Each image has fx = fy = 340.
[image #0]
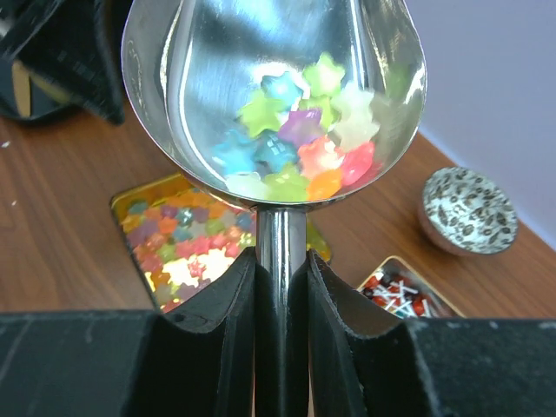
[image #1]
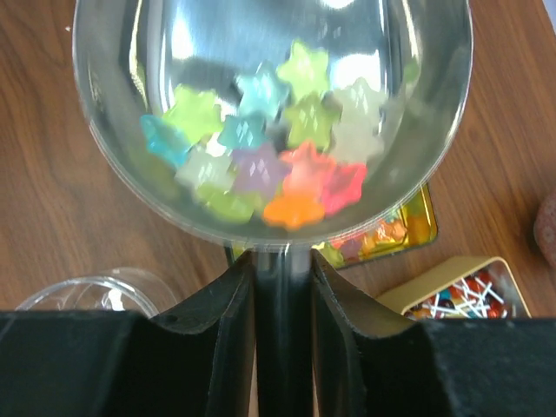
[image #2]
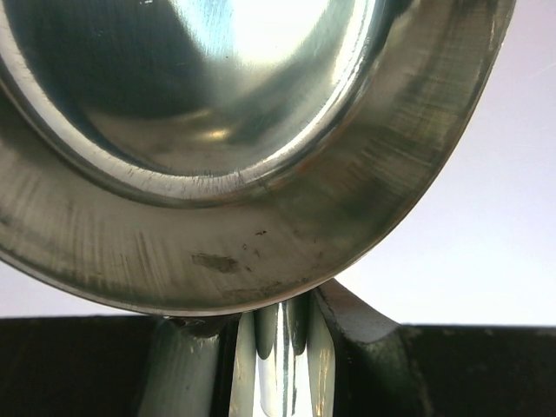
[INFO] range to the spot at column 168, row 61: 4.3 inches
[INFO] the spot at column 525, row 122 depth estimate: 12.9 inches
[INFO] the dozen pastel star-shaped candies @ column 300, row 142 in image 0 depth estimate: 5.5 inches
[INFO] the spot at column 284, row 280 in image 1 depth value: 4.5 inches
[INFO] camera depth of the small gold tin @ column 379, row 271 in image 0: 14.3 inches
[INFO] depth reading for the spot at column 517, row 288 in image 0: 16.5 inches
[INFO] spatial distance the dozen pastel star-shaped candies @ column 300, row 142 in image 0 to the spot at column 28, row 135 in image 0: 17.2 inches
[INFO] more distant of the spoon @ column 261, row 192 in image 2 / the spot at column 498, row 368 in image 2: the spoon @ column 261, row 192 in image 2
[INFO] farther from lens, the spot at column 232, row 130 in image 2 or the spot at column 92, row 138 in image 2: the spot at column 232, row 130 in image 2
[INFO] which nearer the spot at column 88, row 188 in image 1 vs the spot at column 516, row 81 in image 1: the spot at column 88, row 188 in image 1
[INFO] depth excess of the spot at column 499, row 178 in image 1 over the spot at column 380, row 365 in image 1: 12.6 inches
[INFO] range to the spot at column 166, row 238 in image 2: 3.7 inches
